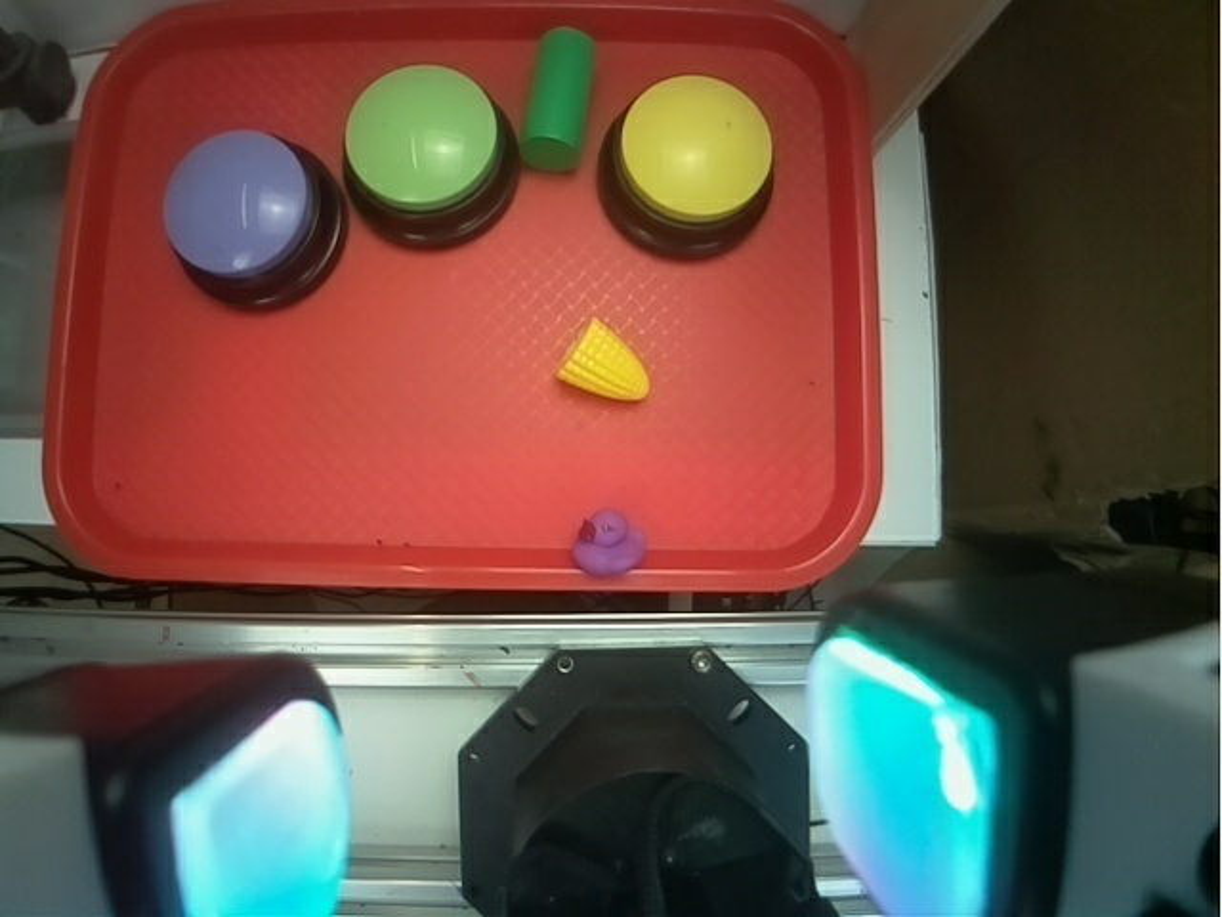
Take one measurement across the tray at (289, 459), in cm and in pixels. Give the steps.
Real span ≈ 41.0 cm
Opposite edges: (56, 297), (875, 297)
Span in the image = 875 − 56 = 819 px
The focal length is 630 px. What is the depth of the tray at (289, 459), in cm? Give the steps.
Depth = focal length × real span / span in the image = 630 × 41.0 / 819 = 31.5 cm
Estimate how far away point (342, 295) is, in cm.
31.0
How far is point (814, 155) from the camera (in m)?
0.322
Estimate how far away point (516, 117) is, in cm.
31.9
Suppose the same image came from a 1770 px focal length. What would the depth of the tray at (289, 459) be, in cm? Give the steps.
Depth = focal length × real span / span in the image = 1770 × 41.0 / 819 = 88.6 cm
